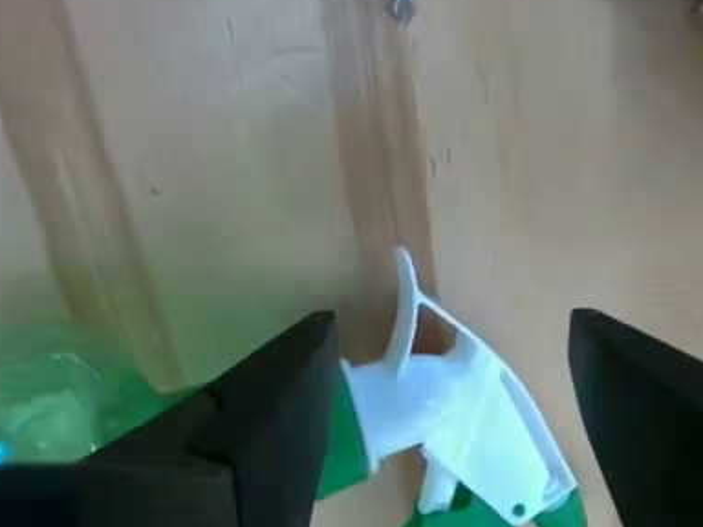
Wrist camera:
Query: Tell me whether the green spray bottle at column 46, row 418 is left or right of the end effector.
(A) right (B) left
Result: B
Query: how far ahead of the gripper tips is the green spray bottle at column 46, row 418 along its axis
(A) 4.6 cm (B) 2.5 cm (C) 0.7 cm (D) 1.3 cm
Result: B
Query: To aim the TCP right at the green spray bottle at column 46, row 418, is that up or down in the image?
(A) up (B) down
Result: B
